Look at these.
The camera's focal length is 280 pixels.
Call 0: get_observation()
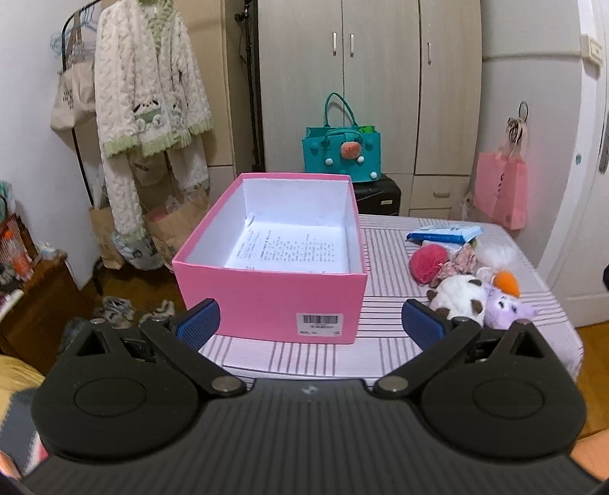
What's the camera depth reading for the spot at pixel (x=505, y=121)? 96.7 cm
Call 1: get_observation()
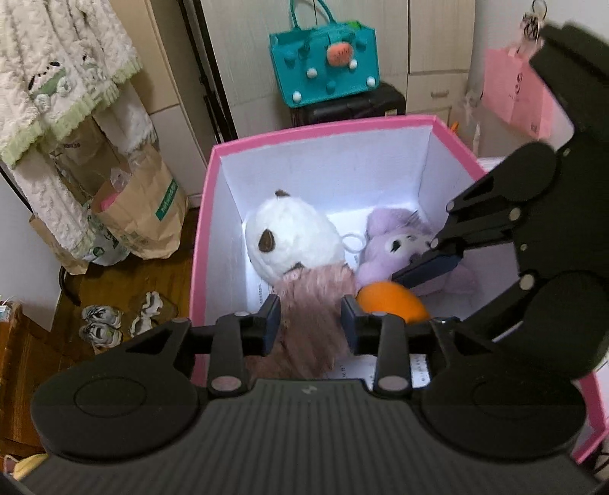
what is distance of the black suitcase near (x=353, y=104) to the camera 77.2 cm
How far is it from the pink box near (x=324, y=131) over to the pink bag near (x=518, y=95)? 94.4 cm
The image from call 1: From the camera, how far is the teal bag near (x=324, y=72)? 70.0 cm
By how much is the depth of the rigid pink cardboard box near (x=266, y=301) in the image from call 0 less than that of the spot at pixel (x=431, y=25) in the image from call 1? 50.0 cm
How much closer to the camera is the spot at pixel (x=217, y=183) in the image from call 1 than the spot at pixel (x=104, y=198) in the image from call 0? 94.4 cm
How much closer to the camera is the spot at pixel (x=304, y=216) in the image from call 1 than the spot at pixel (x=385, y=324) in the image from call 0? 12.8 cm
